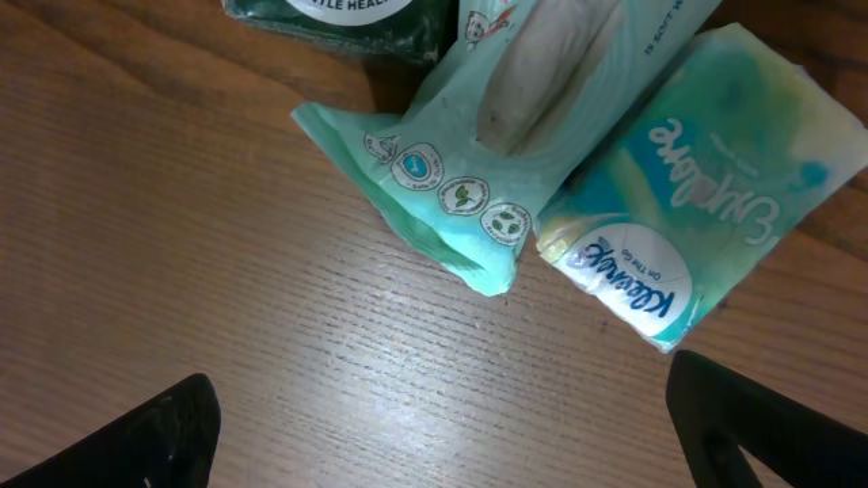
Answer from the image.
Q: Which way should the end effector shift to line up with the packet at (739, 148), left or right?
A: Right.
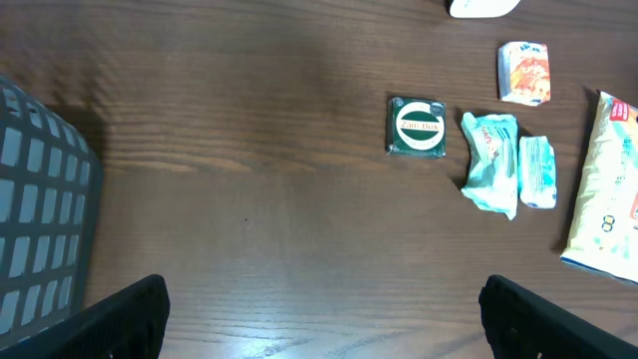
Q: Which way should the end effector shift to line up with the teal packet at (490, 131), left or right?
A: Right.
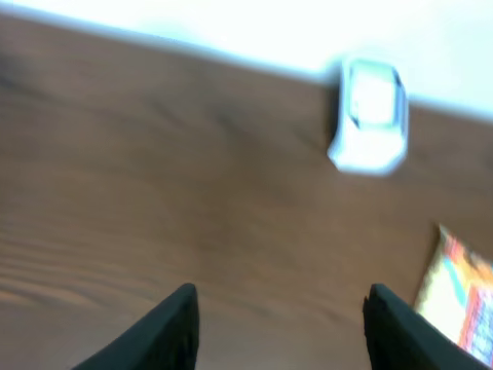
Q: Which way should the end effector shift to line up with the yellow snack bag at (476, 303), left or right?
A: Right.
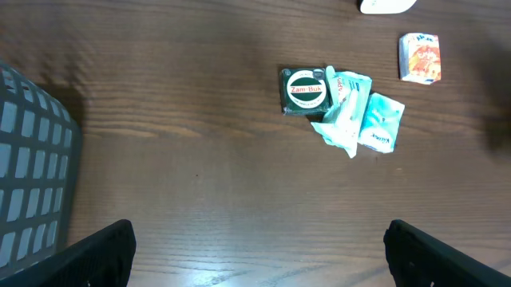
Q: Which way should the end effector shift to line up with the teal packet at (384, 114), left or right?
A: Right.
